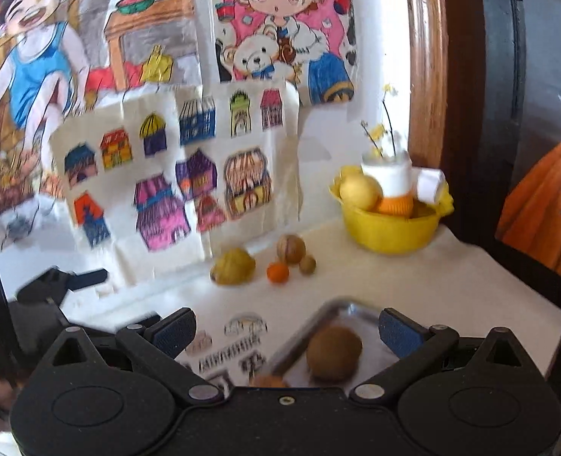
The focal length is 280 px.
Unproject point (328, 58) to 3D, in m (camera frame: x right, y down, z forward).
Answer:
(0.080, -0.289, 0.418)

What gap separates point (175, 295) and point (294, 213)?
0.257 metres

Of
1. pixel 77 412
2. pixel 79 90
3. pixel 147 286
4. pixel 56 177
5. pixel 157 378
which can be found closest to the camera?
pixel 77 412

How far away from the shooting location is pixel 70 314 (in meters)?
0.359

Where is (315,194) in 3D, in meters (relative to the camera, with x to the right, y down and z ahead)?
(0.067, -0.065, 0.537)

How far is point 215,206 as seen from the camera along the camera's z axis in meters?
0.422

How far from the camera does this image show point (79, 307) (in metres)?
0.366

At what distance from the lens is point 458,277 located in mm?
398

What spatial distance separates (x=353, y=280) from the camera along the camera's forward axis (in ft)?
1.407

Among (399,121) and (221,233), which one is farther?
(399,121)

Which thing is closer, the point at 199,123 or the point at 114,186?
the point at 114,186

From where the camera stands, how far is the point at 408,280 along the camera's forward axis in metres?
0.412

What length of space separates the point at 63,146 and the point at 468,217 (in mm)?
881

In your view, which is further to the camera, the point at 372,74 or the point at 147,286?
the point at 372,74

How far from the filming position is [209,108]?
360 millimetres

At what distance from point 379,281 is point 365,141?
0.285 m

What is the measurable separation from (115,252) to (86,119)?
0.646ft

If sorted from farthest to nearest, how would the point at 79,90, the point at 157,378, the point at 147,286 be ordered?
the point at 147,286 → the point at 79,90 → the point at 157,378

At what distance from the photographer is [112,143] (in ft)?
0.995

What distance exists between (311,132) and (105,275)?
389 millimetres

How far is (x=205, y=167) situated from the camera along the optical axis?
39.3 cm

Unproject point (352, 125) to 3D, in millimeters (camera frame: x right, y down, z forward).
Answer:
(137, -198, 508)

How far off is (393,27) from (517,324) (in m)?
0.562
